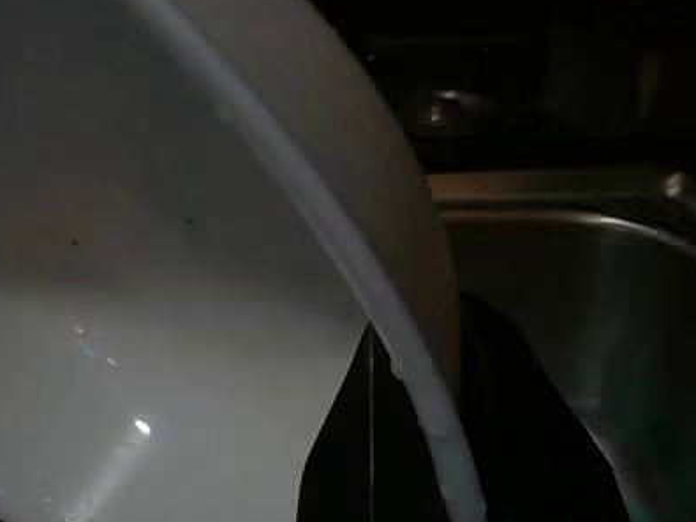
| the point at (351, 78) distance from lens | 2.7 inches |
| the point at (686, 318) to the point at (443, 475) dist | 15.0 inches |
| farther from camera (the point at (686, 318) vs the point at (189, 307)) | The point at (686, 318) |
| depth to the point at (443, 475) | 2.5 inches |
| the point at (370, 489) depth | 2.5 inches |
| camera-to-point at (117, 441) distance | 6.5 inches |
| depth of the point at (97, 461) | 6.5 inches |
